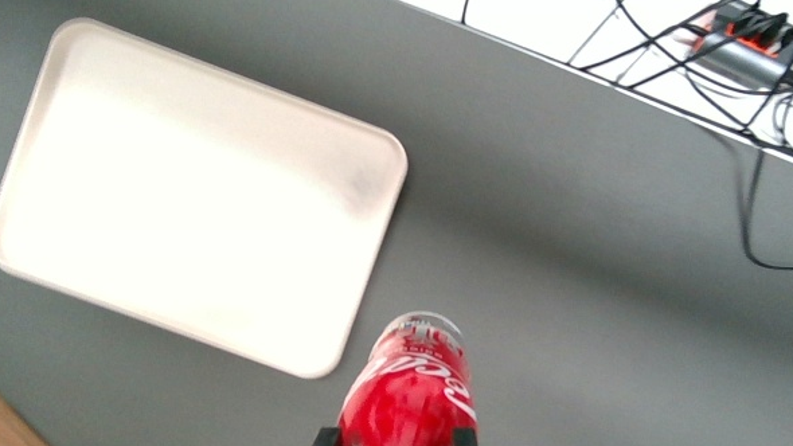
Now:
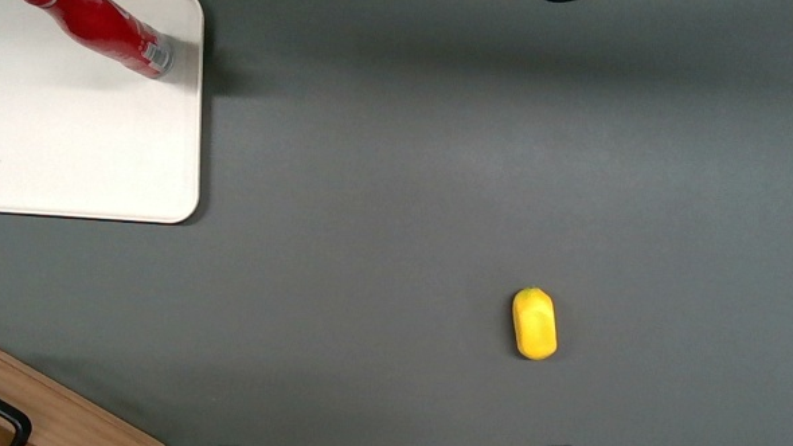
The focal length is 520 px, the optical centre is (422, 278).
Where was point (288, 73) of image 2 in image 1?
[474, 255]
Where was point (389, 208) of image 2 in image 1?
[535, 423]
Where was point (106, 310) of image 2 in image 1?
[193, 445]
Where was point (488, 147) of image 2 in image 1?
[654, 389]
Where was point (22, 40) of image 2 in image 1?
[199, 135]
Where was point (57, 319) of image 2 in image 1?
[133, 438]
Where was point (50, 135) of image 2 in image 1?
[195, 240]
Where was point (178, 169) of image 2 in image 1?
[324, 319]
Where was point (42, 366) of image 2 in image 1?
out of view
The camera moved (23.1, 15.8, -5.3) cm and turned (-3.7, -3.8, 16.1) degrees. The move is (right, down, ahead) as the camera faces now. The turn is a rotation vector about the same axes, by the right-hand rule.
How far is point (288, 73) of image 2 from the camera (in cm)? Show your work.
In image 1: (474, 255)
Lens distortion: small
Without the rotation = (474, 255) rotated by (3.7, 3.8, -16.1) degrees = (496, 203)
Shift in x = 496 - 288 = 208 px
Pixels from centre = 496 - 422 = 74 px
Depth = (focal length * move right - pixels from centre * move ahead) / shift = (520 * 23.1 - 74 * (-5.3)) / 208 = (12012 - (-392.2)) / 208 = 12404.2 / 208 = 59.6 cm
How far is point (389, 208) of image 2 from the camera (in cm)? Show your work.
In image 1: (535, 423)
Lens distortion: small
Without the rotation = (535, 423) rotated by (3.7, 3.8, -16.1) degrees = (601, 348)
Shift in x = 601 - 389 = 212 px
Pixels from centre = 601 - 422 = 179 px
Depth = (focal length * move right - pixels from centre * move ahead) / shift = (520 * 23.1 - 179 * (-5.3)) / 212 = (12012 - (-948.7)) / 212 = 12960.7 / 212 = 61.1 cm
